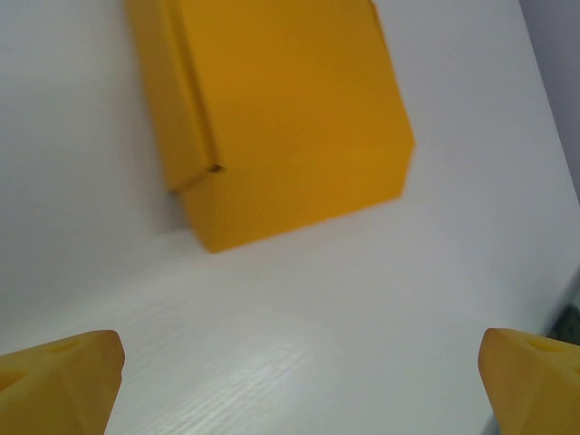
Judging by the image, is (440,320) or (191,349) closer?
(191,349)

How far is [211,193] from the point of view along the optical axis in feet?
0.47

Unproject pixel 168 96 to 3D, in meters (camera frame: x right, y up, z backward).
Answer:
(-0.053, 0.053, -0.156)

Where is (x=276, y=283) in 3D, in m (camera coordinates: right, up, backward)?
(-0.006, -0.039, -0.210)

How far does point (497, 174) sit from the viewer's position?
1.401 feet

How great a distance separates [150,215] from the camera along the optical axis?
0.17 meters

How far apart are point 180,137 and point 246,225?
0.05 meters

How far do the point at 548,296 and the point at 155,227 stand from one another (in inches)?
19.87

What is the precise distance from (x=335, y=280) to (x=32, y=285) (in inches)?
6.60

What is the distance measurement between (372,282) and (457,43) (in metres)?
0.33

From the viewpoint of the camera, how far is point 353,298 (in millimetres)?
246

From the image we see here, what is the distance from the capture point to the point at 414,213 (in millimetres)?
311

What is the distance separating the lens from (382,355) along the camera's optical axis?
254 mm

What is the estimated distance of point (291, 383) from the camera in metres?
0.20

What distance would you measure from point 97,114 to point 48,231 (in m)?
0.06

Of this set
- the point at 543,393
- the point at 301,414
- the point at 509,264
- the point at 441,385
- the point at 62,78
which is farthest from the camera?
the point at 509,264

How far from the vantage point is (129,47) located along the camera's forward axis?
0.18 meters

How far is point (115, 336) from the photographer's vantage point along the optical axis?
0.10 metres

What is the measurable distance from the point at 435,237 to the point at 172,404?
0.26 m

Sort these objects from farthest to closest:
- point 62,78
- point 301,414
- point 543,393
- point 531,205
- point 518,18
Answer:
point 518,18
point 531,205
point 301,414
point 62,78
point 543,393

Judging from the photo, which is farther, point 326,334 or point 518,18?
point 518,18

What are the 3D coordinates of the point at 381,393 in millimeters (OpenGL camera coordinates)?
(66, -123, -246)

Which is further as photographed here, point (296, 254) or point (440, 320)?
point (440, 320)
